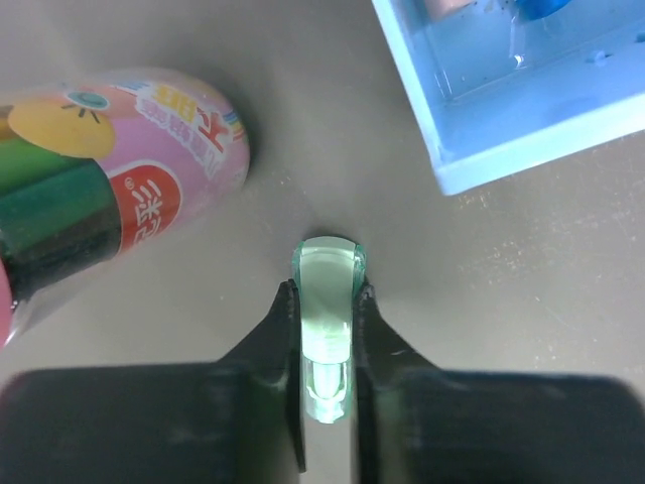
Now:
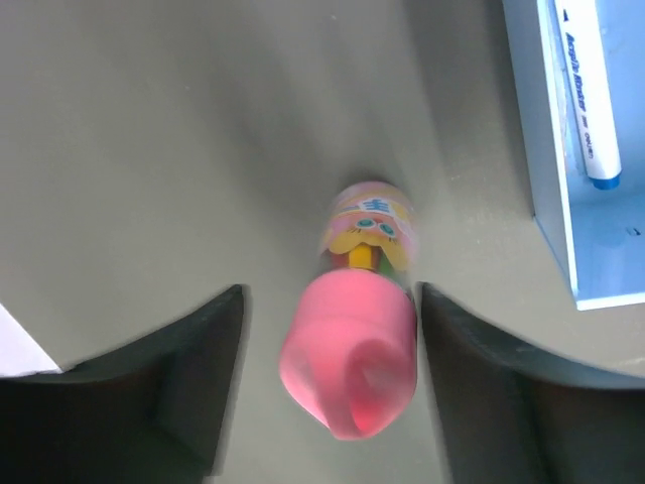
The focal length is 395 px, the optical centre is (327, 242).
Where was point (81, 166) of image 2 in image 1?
out of view
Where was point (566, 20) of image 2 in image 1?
out of view
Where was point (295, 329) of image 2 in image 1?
moved
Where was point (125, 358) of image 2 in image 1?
on the gripper
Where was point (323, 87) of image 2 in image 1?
out of view
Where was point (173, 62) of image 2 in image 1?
out of view
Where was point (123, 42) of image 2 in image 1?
out of view
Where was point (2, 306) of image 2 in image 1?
out of view
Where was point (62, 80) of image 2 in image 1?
out of view
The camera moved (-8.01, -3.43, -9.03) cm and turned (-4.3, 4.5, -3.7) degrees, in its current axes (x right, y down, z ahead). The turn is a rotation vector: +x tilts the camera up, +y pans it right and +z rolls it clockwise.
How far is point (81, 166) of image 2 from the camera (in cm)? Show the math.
Match in image 1: out of view, so can't triangulate
Depth by eye ≈ 24.0 cm
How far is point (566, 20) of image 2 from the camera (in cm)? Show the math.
Match in image 1: out of view, so can't triangulate
Depth by eye ≈ 15.6 cm
